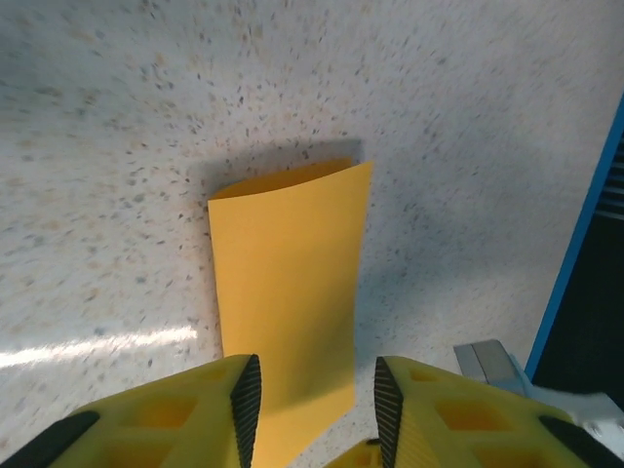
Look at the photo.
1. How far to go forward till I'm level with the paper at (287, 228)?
Approx. 108 mm
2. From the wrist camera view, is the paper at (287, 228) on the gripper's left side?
Yes
